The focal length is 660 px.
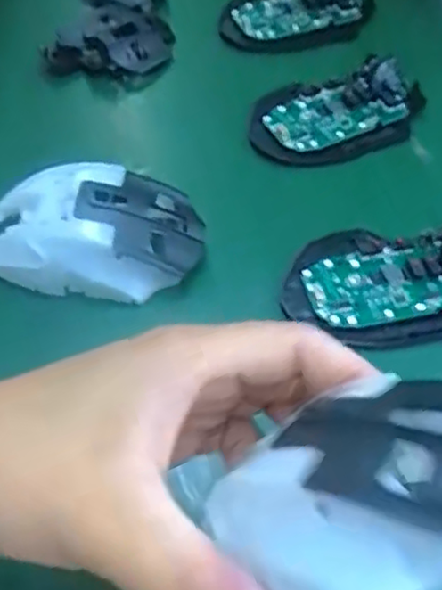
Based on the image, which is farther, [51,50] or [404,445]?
[51,50]

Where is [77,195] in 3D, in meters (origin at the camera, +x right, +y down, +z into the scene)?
(-0.071, -0.049, 0.334)

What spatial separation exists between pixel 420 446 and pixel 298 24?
1.330 feet

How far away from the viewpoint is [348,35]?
484 millimetres

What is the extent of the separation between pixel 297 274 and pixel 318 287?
0.051 feet

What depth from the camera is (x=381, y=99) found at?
419 millimetres

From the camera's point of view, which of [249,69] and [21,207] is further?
[249,69]

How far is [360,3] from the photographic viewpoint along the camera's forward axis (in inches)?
19.44

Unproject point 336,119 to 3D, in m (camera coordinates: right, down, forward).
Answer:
(0.072, -0.110, 0.415)

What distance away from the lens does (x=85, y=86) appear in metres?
0.46

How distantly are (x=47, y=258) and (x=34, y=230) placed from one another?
0.60 inches

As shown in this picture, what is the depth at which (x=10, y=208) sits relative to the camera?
351 millimetres

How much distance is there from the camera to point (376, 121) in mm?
415

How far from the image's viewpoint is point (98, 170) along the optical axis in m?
0.35

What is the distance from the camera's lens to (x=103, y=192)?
33.5cm

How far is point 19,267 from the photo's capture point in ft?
1.09

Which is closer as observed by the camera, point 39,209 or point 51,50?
point 39,209

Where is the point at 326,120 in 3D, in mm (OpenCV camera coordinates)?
(66, -109, 414)

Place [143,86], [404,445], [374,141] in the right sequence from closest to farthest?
[404,445]
[374,141]
[143,86]

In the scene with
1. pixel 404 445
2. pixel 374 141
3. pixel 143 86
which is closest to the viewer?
pixel 404 445

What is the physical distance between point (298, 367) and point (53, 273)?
176 millimetres

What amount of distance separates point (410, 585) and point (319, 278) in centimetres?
21.9

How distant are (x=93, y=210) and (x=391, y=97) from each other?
0.690ft
